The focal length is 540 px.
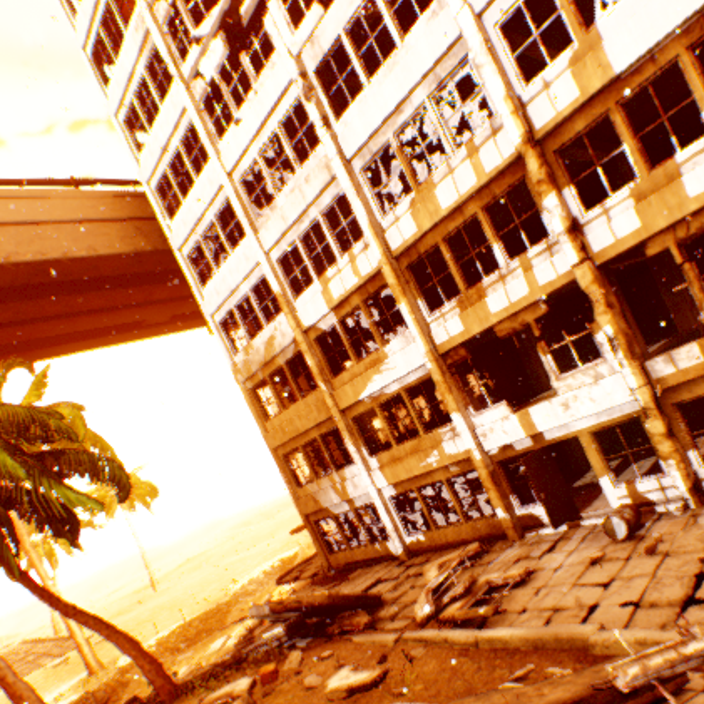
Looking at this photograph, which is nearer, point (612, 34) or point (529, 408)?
point (612, 34)

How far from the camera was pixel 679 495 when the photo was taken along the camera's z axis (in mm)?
10893

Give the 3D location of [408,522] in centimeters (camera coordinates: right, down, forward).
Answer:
(259, 763, 2282)

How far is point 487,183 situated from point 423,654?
10.6 meters

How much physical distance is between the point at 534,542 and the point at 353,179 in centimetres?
1115

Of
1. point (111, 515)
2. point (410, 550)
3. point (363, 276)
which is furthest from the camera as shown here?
point (111, 515)

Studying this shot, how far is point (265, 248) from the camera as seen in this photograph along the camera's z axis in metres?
19.5

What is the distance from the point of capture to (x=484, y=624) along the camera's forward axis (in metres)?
10.0

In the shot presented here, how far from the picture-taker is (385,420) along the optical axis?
17.3 metres

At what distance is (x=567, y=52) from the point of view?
1111 centimetres

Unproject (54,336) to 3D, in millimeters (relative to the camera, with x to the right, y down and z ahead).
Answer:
(-16161, -514, 32444)

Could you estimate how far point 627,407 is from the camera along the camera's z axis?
37.4ft

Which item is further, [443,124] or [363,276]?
[363,276]

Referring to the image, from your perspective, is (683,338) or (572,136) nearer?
(572,136)

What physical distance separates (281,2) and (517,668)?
58.2 feet

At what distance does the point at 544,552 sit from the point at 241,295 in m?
14.5

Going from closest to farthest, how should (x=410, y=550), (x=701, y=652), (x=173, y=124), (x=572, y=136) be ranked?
(x=701, y=652) → (x=572, y=136) → (x=410, y=550) → (x=173, y=124)

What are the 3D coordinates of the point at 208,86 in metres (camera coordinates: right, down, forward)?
(-4.60, -8.72, 20.02)

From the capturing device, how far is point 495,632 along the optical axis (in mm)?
8972

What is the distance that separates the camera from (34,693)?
12269 mm

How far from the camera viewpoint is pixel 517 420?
13.5m

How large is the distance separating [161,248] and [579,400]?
70.0 feet

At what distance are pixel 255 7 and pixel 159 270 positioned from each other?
47.4 feet
